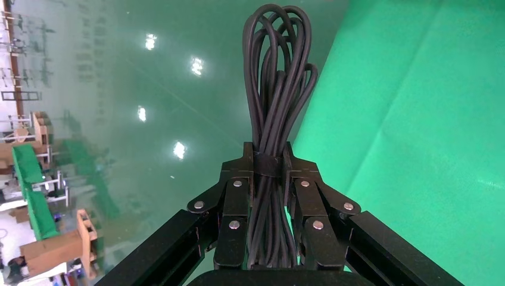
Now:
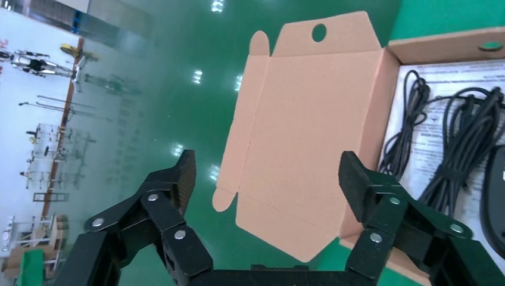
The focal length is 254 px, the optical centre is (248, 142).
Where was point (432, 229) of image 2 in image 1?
on the gripper
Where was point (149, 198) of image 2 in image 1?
on the gripper
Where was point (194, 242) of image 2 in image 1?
on the gripper
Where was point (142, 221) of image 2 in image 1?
on the gripper
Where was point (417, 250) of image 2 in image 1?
on the gripper
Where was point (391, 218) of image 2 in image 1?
on the gripper
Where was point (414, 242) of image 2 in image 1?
on the gripper
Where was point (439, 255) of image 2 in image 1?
on the gripper
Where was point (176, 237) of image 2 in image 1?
on the gripper
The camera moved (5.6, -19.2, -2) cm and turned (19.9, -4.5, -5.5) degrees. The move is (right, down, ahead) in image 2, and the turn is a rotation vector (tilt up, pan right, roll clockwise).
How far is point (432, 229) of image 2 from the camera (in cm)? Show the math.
Same point in image 1: it moves with the camera, so can't triangulate
Depth by eye: about 9.9 cm
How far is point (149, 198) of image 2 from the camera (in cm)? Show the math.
Same point in image 1: it moves with the camera, so can't triangulate
Depth by eye: about 10.8 cm
